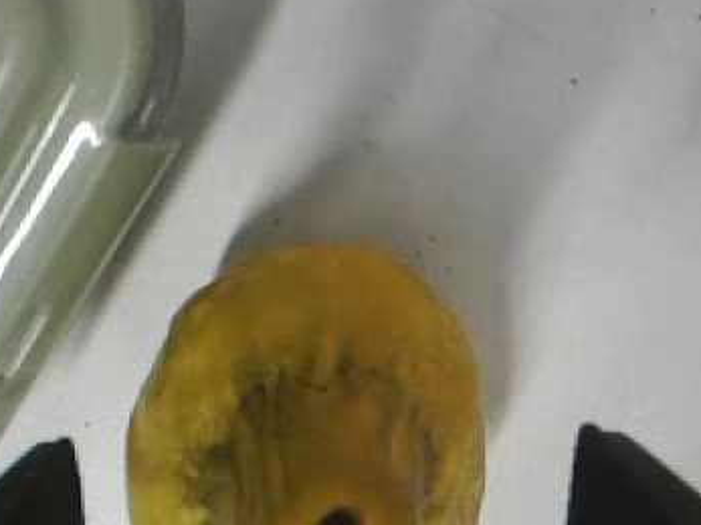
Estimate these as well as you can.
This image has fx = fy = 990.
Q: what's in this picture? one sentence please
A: a rounded yellow-brown object with darker patches sits on a whitish surface, with part of a glossy pale green item at the upper left and dark gripper tips at the bottom corners.
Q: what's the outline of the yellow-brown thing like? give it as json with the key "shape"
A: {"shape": "rounded"}
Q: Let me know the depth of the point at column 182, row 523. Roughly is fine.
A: Approximately 16 cm.
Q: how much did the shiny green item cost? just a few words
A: can't tell from the photo
